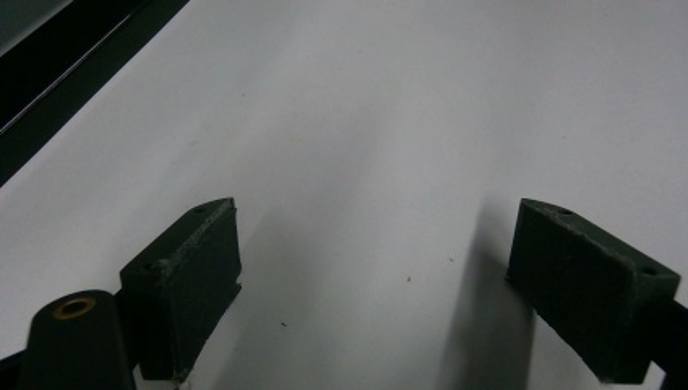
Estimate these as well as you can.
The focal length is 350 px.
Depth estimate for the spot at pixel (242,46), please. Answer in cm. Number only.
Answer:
15
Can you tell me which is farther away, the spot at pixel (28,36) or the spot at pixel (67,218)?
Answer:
spot at pixel (28,36)
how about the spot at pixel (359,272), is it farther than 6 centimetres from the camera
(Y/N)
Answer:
Y.
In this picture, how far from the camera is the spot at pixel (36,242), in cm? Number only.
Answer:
11
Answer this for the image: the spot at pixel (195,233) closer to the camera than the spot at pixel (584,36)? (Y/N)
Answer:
Y.
